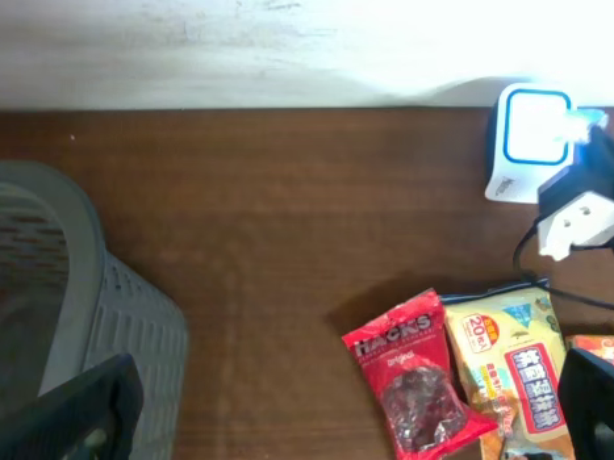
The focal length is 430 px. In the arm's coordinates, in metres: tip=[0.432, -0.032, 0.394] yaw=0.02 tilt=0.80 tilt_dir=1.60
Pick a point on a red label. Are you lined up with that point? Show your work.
Red label: pixel (529, 362)
Spot straight below the gripper: (353, 378)
Gap right in the image ≈ 0.186 m
Gap up in the image ≈ 0.018 m
Image right, in the arm's axes = (cos(yaw), sin(yaw)) = (cos(0.02), sin(0.02)) = (1.000, 0.020)
Image up, in the arm's axes = (-sin(yaw), cos(yaw)) = (-0.020, 1.000)
Move = gap right × image right + gap up × image up = 0.186 × (1.000, 0.020) + 0.018 × (-0.020, 1.000) = (0.186, 0.022) m
Goal = tip + move = (0.432, -0.032) + (0.186, 0.022) = (0.618, -0.010) m
Length of the move = √(0.186² + 0.022²) = 0.187 m
Lined up (within 0.02 m)? 0.187 ≥ 0.02, so no
